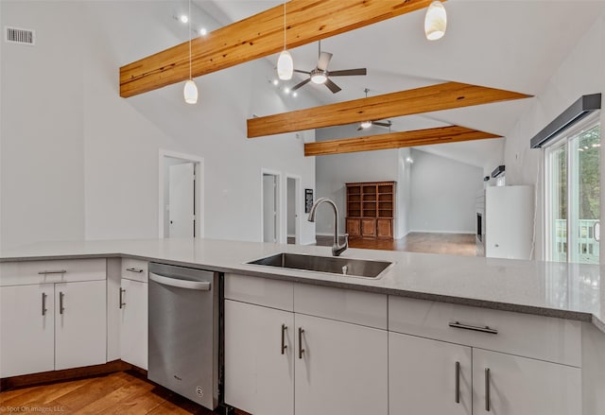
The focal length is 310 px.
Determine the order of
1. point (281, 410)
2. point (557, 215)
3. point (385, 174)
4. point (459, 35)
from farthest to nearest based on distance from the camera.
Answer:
point (385, 174), point (557, 215), point (459, 35), point (281, 410)

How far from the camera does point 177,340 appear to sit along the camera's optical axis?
181 cm

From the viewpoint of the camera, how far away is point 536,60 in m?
2.51

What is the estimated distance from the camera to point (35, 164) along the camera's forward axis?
10.1ft

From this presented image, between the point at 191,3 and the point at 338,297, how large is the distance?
5419mm

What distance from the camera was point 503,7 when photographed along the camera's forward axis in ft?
6.45

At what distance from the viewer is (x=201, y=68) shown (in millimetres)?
3041

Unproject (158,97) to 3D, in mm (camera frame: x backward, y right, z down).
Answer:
(-4262, -2012, -1531)

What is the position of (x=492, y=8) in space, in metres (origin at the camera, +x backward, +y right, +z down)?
(-2.00, 1.25, -1.30)

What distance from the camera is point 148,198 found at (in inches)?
161

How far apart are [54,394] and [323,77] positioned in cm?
399

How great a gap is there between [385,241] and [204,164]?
6.75 meters

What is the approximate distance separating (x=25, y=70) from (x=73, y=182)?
116 cm

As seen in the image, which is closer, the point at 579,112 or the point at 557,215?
the point at 579,112

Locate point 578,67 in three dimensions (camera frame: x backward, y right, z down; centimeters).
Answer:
(-218, 197, -100)

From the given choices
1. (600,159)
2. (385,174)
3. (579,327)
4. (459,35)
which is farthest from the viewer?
(385,174)

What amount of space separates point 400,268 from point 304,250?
816 millimetres

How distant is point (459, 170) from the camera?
39.2ft

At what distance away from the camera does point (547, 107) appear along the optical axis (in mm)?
2920

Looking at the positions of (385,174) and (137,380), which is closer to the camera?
(137,380)

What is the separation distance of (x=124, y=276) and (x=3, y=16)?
296cm

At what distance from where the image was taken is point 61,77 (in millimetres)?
3232

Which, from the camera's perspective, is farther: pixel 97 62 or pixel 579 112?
pixel 97 62
